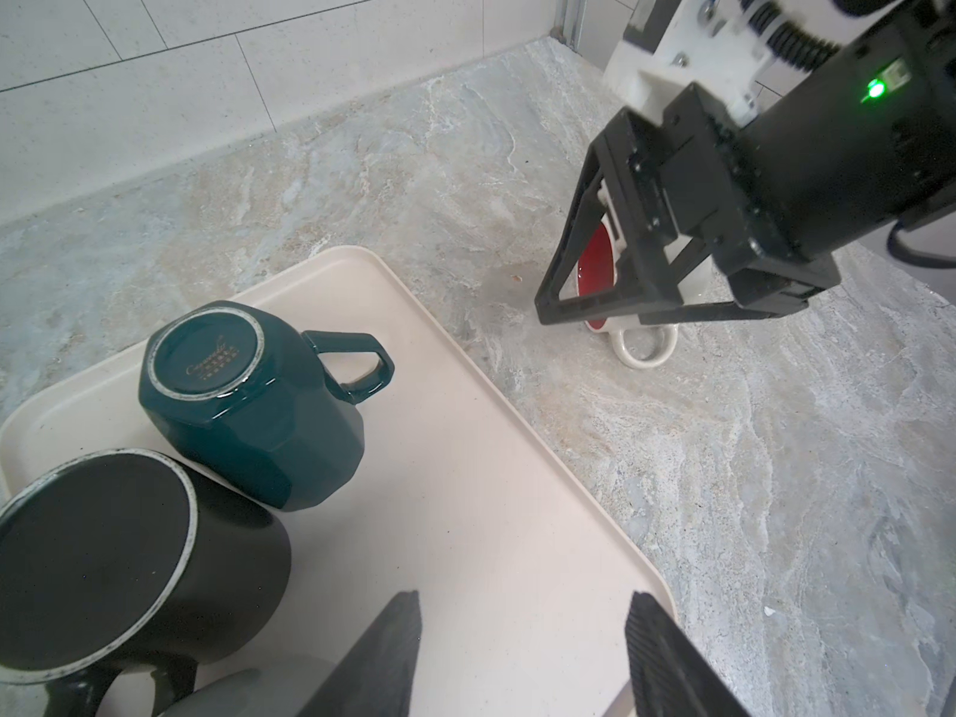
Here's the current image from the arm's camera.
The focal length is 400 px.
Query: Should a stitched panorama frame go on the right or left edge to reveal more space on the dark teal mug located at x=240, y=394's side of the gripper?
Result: left
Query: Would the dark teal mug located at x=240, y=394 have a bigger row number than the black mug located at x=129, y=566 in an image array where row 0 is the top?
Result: no
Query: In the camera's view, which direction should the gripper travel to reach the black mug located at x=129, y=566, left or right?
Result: left
